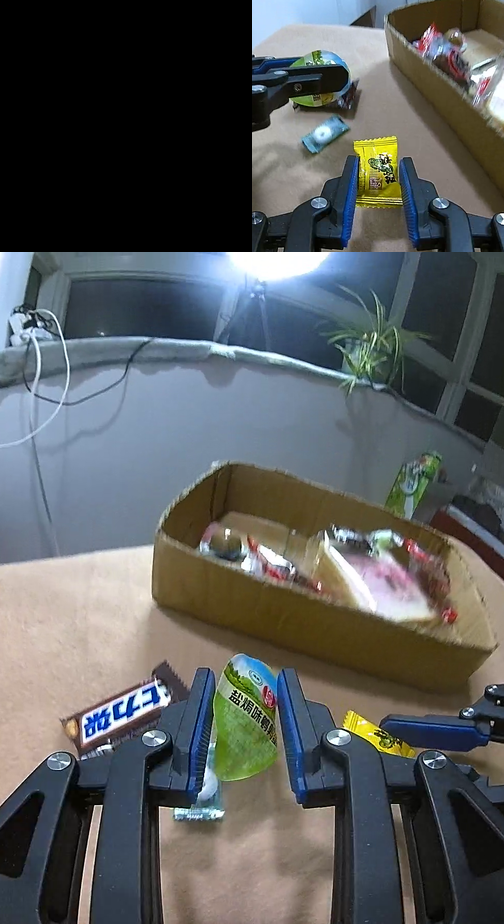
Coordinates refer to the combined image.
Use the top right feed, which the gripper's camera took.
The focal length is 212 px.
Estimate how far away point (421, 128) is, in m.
0.193
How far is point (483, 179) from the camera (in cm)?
15.0
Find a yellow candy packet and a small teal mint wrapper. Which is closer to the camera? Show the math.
Yellow candy packet: pixel (378, 176), depth ≈ 12.3 cm
Small teal mint wrapper: pixel (325, 134), depth ≈ 20.1 cm
Comparison: 12.3 < 20.1
Closer to the camera: yellow candy packet
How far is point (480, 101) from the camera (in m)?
0.161
